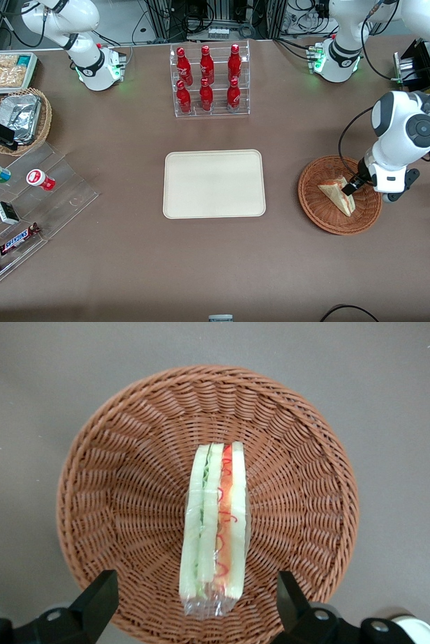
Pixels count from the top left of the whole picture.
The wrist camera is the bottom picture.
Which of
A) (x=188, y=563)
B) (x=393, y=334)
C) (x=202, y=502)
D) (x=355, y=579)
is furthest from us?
(x=355, y=579)

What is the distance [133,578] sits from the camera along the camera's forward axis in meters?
0.308

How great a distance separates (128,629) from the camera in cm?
27.9

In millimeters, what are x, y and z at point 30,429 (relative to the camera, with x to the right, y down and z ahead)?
(-206, -60, 306)

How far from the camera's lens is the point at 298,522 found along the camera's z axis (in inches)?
11.85

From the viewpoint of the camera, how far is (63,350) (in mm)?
294

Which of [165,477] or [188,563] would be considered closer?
[188,563]

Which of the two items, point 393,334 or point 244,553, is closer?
point 244,553

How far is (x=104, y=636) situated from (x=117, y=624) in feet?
0.297

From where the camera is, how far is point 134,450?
0.296m

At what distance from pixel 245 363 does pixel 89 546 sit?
0.256 meters

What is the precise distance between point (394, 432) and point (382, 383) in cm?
5.6

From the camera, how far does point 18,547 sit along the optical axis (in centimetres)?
32.6

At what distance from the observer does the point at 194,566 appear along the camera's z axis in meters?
0.198

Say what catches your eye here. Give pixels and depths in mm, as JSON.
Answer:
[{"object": "sandwich", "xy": [216, 526], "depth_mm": 217}]

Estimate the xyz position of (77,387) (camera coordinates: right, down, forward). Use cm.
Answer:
(-15.1, -10.4, 29.9)

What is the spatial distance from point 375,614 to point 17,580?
44.8 cm

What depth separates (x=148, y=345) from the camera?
0.293m
